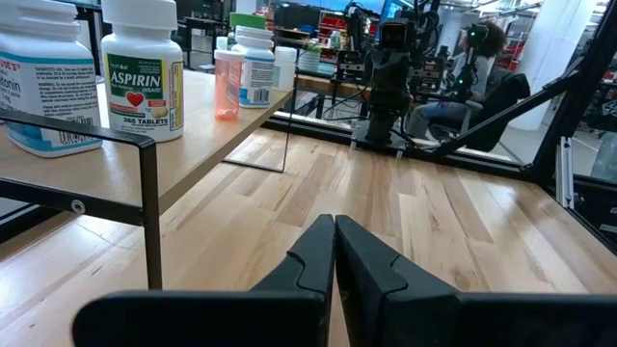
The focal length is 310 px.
i need the depth for the spot at pixel 238,187
Tell me briefly.
The depth is 50.1 cm.
Work out how far the spot at pixel 531,34 is from the camera's viewpoint. Tell me briefly.
Roughly 344.5 cm.
Give me the direct distance from the spot at pixel 181,151 to the spot at pixel 238,187. Tell me briefly.
Around 28.2 cm, point to point.
Which is at a greater distance from the camera, the spot at pixel 278,281 or the spot at pixel 181,151? Tell me briefly.
the spot at pixel 181,151
Compute the depth of the spot at pixel 389,120 in camera coordinates. Tell me briefly.
Roughly 73.8 cm.
I need to know: is the spot at pixel 367,330 over 10 cm from the camera? (yes/no)
no
